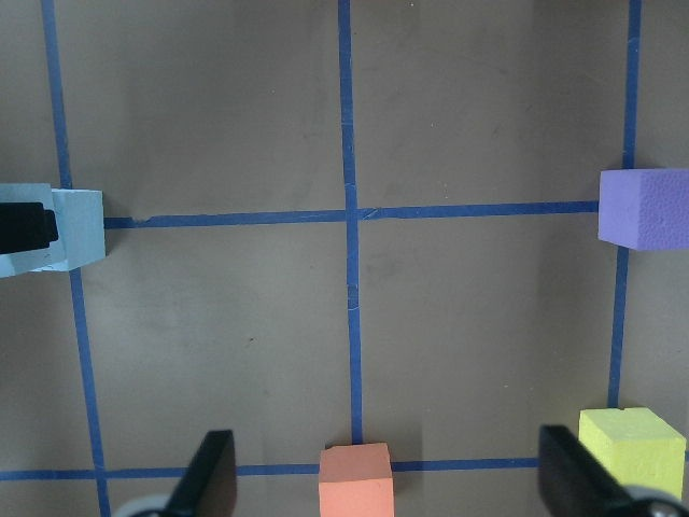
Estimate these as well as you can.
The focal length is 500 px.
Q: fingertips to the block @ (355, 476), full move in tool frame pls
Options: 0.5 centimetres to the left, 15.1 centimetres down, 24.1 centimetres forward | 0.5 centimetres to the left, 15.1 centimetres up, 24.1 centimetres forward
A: 0.5 centimetres to the left, 15.1 centimetres down, 24.1 centimetres forward
